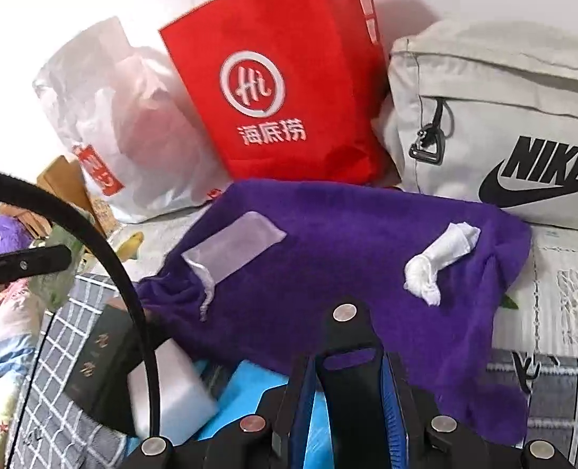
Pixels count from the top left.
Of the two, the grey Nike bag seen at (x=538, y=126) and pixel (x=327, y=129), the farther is pixel (x=327, y=129).
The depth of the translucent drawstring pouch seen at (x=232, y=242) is 0.372 meters.
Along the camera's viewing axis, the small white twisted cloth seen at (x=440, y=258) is 0.259 meters out.
